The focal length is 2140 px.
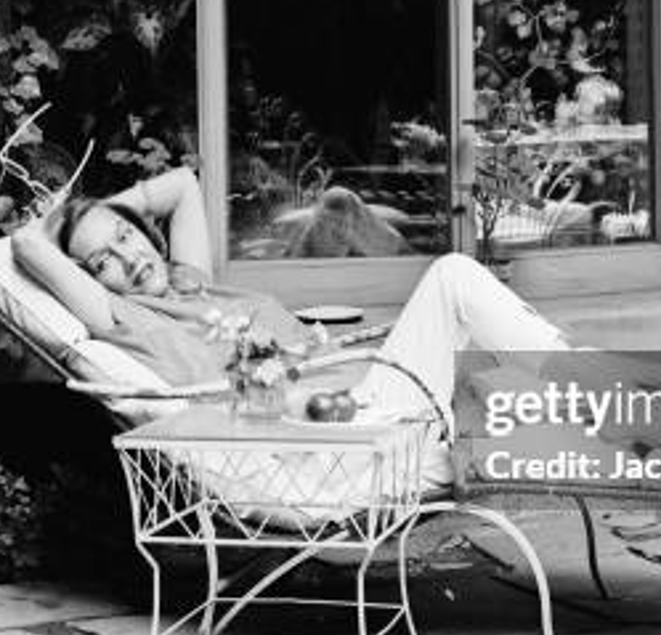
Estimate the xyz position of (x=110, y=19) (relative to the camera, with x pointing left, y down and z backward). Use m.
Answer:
(0.60, -0.80, -5.75)

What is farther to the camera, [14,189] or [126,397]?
[14,189]

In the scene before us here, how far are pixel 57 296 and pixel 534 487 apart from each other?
3.99 ft

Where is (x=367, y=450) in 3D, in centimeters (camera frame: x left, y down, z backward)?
(-7, 26, -429)

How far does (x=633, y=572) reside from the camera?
548 centimetres

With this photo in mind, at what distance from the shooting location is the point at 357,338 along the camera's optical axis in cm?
529

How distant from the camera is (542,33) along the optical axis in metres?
5.89

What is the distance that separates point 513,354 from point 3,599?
139cm

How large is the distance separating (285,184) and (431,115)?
0.44 m

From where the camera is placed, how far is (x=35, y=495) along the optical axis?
554 centimetres

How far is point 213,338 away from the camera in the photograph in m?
4.87

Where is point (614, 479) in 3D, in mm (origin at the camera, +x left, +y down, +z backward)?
(-624, 355, -4750)

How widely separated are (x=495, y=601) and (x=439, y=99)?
1.40m

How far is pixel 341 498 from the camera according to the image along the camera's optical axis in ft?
14.8

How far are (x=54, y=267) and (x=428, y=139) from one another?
128 centimetres

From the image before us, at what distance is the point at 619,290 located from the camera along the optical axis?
5.95 meters

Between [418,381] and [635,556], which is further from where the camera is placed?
[635,556]

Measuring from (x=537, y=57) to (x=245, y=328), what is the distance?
65.9 inches

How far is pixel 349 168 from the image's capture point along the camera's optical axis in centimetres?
580

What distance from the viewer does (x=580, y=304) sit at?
227 inches
